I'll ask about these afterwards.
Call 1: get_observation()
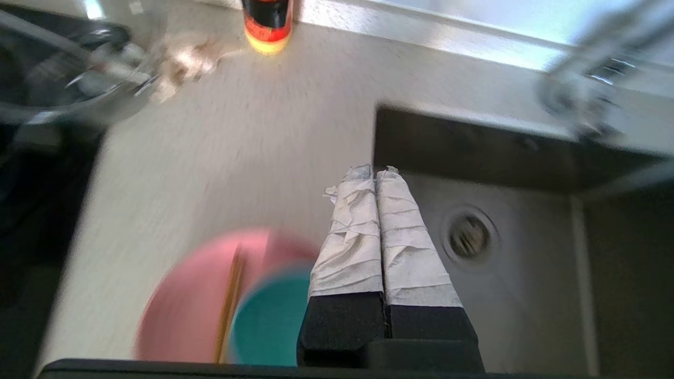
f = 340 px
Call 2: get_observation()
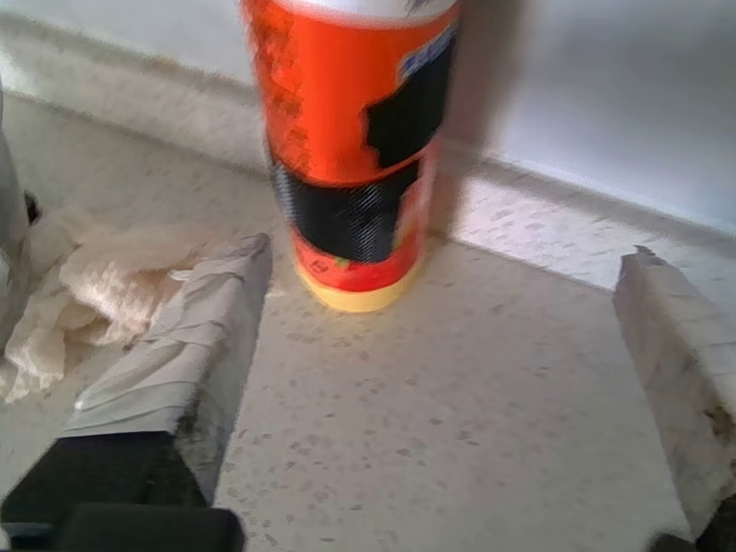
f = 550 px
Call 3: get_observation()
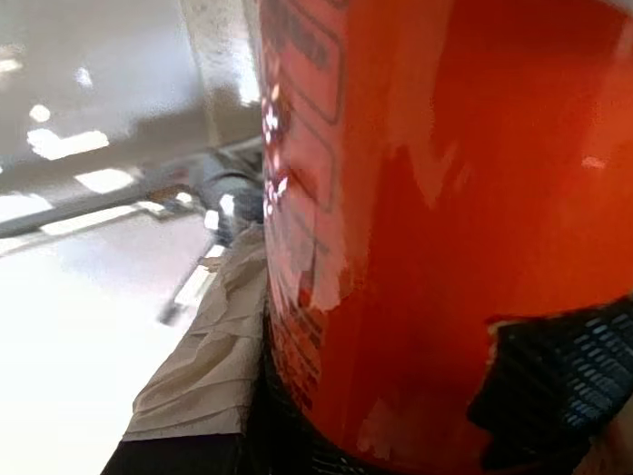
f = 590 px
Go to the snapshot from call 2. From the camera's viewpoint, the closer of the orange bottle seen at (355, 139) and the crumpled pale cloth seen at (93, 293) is the orange bottle.
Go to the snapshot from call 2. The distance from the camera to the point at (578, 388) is 20.3 cm.
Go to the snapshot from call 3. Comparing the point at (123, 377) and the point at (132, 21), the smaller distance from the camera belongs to the point at (132, 21).
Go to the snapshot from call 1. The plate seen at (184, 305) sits 27.7 cm from the camera.
